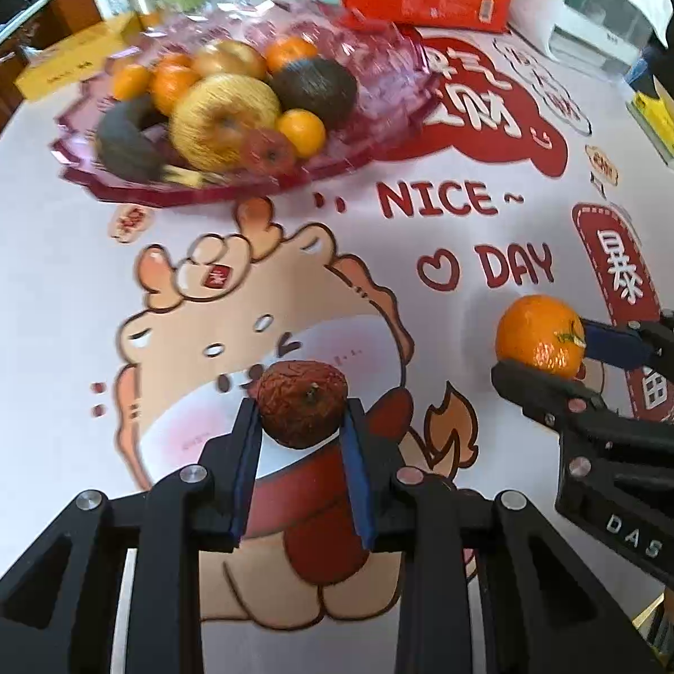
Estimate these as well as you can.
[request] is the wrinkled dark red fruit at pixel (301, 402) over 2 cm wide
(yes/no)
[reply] yes
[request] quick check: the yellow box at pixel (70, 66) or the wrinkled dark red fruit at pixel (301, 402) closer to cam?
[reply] the wrinkled dark red fruit
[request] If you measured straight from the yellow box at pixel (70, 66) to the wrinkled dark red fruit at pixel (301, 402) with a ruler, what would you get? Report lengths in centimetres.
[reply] 52.0 cm
